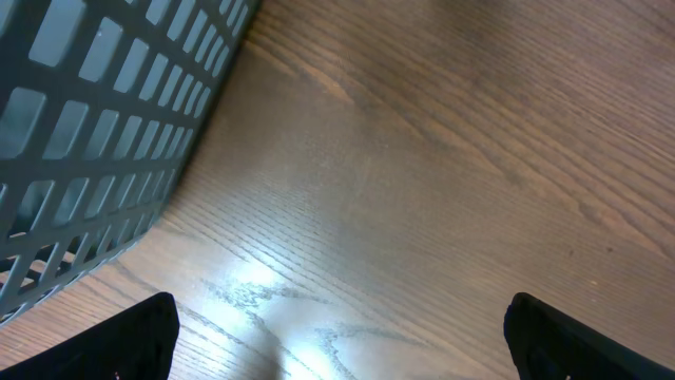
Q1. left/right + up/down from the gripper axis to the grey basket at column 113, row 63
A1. 9.9 cm to the left; 5.7 cm up

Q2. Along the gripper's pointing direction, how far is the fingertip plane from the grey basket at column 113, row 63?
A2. around 8.7 cm

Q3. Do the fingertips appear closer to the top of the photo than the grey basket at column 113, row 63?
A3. no

